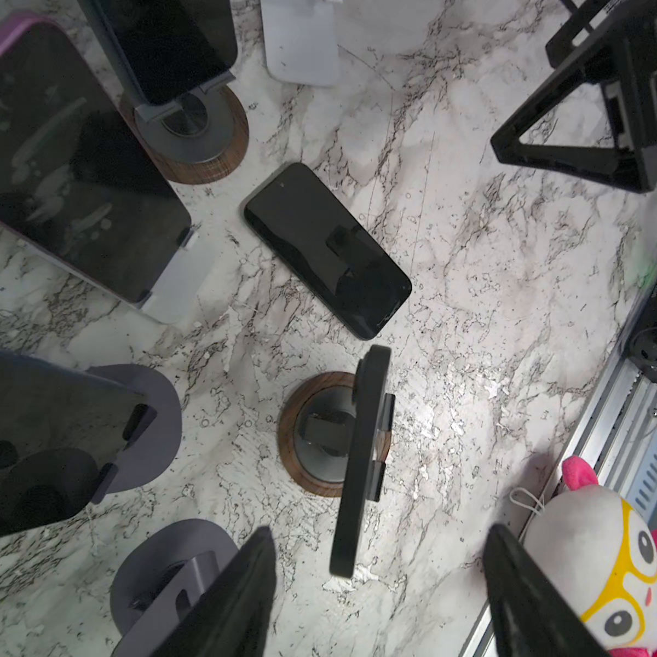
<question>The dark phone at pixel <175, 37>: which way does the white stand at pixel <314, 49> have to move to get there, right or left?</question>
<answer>Left</answer>
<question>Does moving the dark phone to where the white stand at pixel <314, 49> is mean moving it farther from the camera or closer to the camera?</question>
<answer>Farther</answer>
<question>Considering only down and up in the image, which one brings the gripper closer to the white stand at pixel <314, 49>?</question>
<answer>Up</answer>
